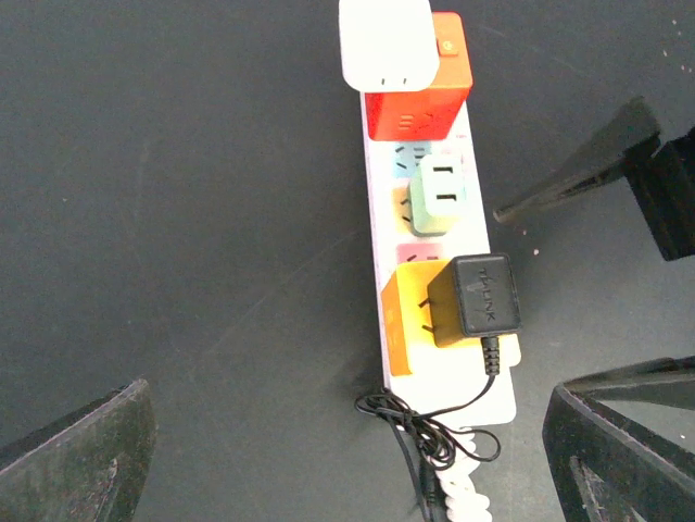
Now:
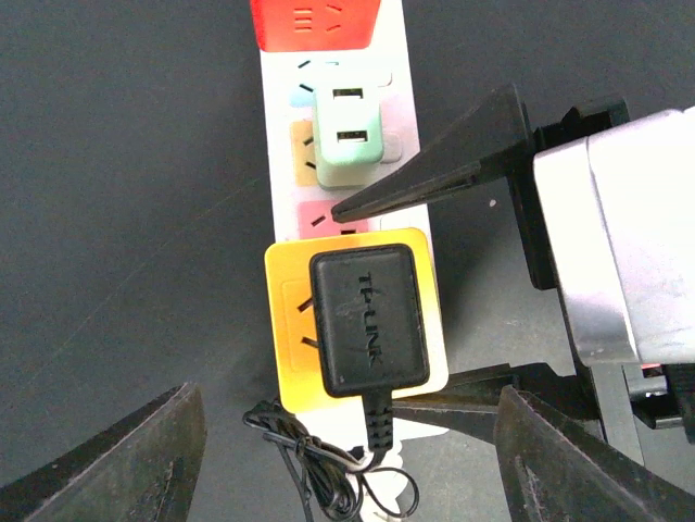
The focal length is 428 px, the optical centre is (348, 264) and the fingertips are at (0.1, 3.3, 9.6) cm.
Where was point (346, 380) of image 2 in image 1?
[475, 327]
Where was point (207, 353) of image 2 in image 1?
[321, 358]
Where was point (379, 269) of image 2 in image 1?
[491, 266]
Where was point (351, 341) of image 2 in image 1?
[477, 305]
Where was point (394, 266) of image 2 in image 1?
[500, 264]
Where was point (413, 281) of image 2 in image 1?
[510, 274]
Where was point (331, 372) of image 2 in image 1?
[467, 322]
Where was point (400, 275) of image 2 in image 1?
[503, 270]
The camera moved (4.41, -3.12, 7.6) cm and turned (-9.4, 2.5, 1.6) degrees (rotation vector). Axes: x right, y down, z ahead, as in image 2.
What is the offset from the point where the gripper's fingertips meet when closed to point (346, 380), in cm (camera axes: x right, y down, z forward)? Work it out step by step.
Same point in image 1: (475, 327)
Lens distortion: small
Without the rotation = (475, 327) rotated by (9.4, -2.5, -1.6) degrees = (454, 253)
Shift in y = 253 - 380 = -127 px
Pixels from centre = 253 - 264 = -11 px
Depth = (focal length * move down - pixels from centre * move ahead) / shift = (428 * (-3.12) - (-11) * 7.6) / (-127) = (-1335.36 - (-83.6)) / (-127) = -1251.76 / (-127) = 9.9 cm
Right of the camera = (x - centre x) * depth / focal length = (346 - 348) * 9.9 / 428 = 0.0 cm
Down from the camera = (y - centre y) * depth / focal length = (380 - 264) * 9.9 / 428 = 2.7 cm
From the fingertips = (right, down, depth) - fingertips = (0.0, 2.7, 9.9) - (0.1, 3.3, 9.6) = (-0.1, -0.6, 0.3) cm
Between the fingers? maybe
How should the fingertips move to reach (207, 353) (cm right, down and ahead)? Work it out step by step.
Same point in image 1: (321, 358)
Lens distortion: small
Without the rotation = (321, 358) rotated by (9.4, -2.5, -1.6) degrees = (305, 287)
Shift in x = 305 - 207 = 98 px
Pixels from centre = 305 - 348 = -43 px
Depth = (focal length * move right - pixels from centre * move ahead) / shift = (428 * 4.41 - (-43) * 7.6) / 98 = (1887.48 - (-326.8)) / 98 = 2214.28 / 98 = 22.6 cm
Right of the camera = (x - centre x) * depth / focal length = (207 - 348) * 22.6 / 428 = -7.4 cm
Down from the camera = (y - centre y) * depth / focal length = (353 - 264) * 22.6 / 428 = 4.7 cm
From the fingertips = (right, down, depth) - fingertips = (-7.4, 4.7, 22.6) - (0.1, 3.3, 9.6) = (-7.5, 1.4, 13.0) cm
Between the fingers? no
